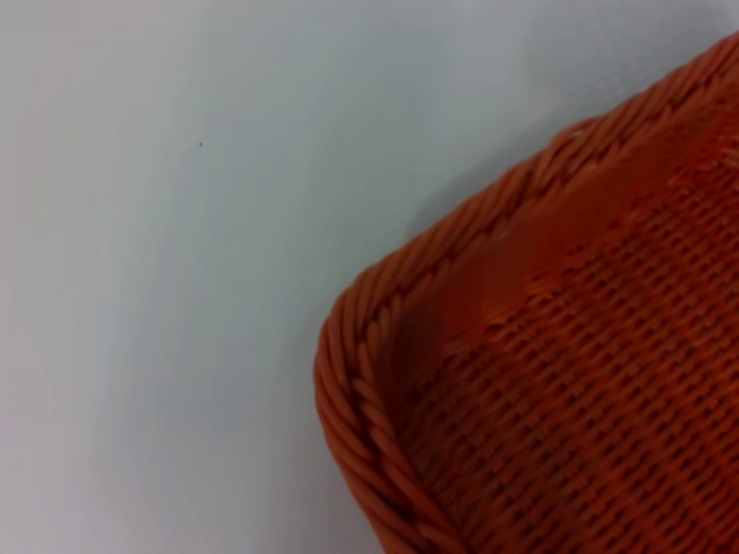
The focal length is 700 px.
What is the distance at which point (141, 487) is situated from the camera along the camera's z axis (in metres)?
0.222

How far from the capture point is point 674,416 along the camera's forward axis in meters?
0.265

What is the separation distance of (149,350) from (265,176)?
0.079 metres

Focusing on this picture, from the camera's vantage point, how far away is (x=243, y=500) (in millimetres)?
231

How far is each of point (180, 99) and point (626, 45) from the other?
22.6cm

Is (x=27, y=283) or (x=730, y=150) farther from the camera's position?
(x=730, y=150)

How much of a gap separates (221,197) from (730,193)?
21.4 centimetres

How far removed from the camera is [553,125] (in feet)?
1.067

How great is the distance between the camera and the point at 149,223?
0.248 metres

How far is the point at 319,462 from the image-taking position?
0.793 ft

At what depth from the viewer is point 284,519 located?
23.3cm

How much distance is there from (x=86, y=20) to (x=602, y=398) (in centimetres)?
23.7

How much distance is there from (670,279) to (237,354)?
0.173m

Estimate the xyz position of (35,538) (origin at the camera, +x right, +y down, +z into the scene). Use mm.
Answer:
(-97, 77, 211)

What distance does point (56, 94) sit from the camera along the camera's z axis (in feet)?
0.828

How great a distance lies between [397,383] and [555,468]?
0.207 feet

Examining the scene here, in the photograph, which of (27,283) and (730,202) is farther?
(730,202)

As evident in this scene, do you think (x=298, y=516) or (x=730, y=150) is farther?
(x=730, y=150)

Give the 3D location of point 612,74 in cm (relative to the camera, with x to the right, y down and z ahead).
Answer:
(12.3, -10.1, 34.7)

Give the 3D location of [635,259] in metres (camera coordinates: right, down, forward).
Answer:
(0.110, -0.008, 0.285)

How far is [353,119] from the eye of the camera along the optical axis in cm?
29.0
